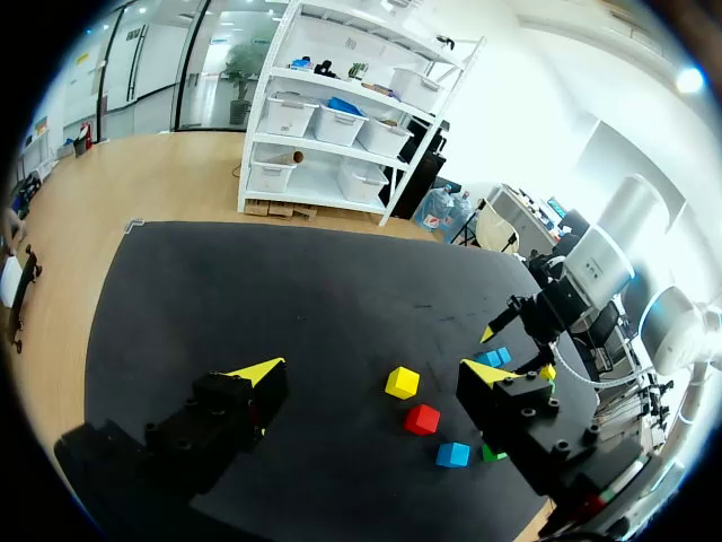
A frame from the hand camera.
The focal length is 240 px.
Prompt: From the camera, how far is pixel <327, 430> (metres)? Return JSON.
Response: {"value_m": 0.22}

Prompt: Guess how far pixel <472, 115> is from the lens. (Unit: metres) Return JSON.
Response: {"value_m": 1.94}

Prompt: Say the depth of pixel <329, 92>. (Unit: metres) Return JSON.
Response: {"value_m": 1.27}

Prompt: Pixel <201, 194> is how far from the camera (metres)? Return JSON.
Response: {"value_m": 1.31}

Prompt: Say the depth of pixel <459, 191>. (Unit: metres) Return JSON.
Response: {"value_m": 2.51}

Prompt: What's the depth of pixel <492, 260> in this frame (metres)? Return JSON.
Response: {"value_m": 0.69}

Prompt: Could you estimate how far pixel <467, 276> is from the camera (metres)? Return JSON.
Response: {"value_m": 0.56}

